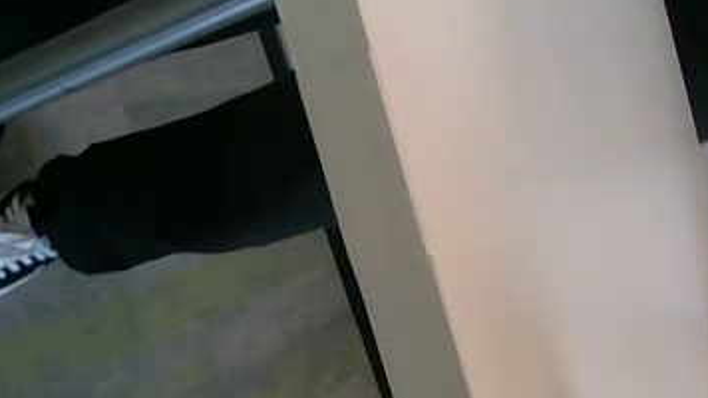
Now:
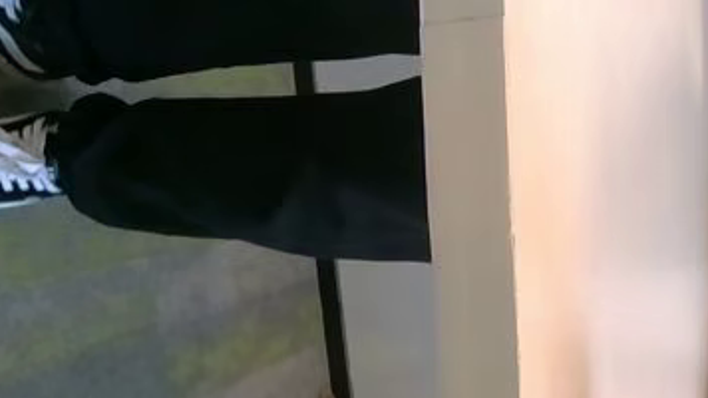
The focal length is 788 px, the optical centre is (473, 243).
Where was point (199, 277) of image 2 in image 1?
[248, 328]
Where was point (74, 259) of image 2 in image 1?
[139, 332]
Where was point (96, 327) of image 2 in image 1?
[170, 388]
